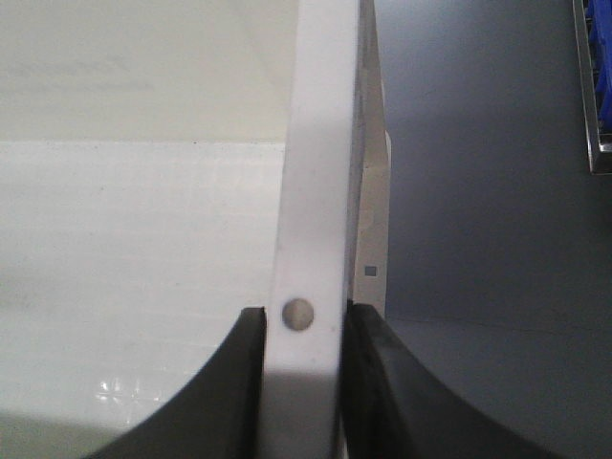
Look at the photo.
The real-world distance between the point at (x=179, y=207) and the point at (x=256, y=303) is approximately 106 millimetres.
The estimated depth of the point at (x=504, y=430) from the camera is 70 millimetres.
Measured from the camera, the point at (x=142, y=230) is 359 millimetres away.
The distance of the point at (x=142, y=230) from the point at (x=284, y=231) is about 290 millimetres.
Taking depth into account, the point at (x=504, y=430) and the point at (x=157, y=335) are 286 millimetres apart.
